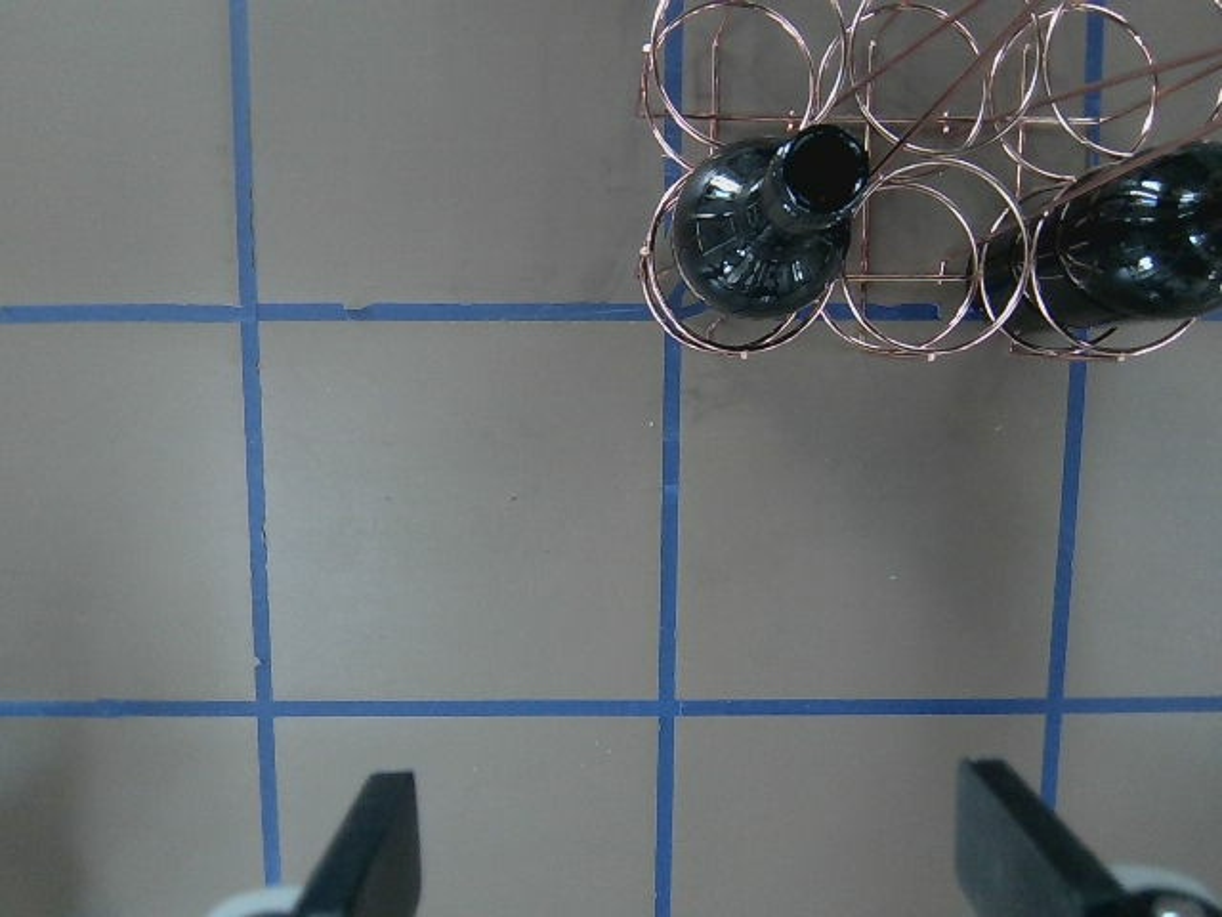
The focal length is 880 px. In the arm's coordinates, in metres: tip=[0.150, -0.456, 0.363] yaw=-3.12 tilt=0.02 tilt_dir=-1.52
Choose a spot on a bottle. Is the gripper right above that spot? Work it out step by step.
Bottle: at (766, 205)
Where the gripper would land: (638, 513)
Gap right in the image ≈ 0.038 m
Gap up in the image ≈ 0.129 m
Image right, in the arm's axes = (cos(yaw), sin(yaw)) = (cos(-3.12), sin(-3.12)) = (-1.000, -0.022)
Image up, in the arm's axes = (-sin(yaw), cos(yaw)) = (0.022, -1.000)
Move = gap right × image right + gap up × image up = 0.038 × (-1.000, -0.022) + 0.129 × (0.022, -1.000) = (-0.035, -0.130) m
New position = tip + move = (0.150, -0.456) + (-0.035, -0.130) = (0.115, -0.586) m
Distance to move = √((-0.035)² + (-0.130)²) = 0.135 m
Lined up (within 0.02 m)? 0.135 ≥ 0.02, so no
